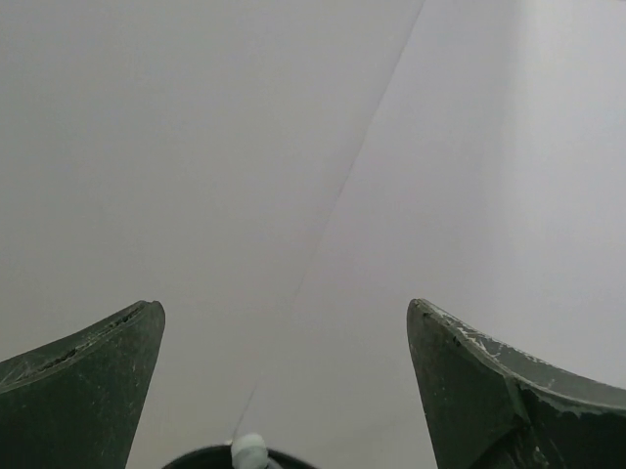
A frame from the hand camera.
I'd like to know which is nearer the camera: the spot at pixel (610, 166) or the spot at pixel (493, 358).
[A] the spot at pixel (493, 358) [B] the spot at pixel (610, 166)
[A] the spot at pixel (493, 358)
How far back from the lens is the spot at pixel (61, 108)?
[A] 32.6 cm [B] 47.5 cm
[A] 32.6 cm
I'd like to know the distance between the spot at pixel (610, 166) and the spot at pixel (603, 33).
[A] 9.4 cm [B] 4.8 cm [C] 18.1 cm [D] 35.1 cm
[C] 18.1 cm
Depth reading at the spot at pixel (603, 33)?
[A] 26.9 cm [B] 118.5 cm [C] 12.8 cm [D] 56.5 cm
[D] 56.5 cm
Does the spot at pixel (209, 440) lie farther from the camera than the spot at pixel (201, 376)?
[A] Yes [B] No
[A] Yes
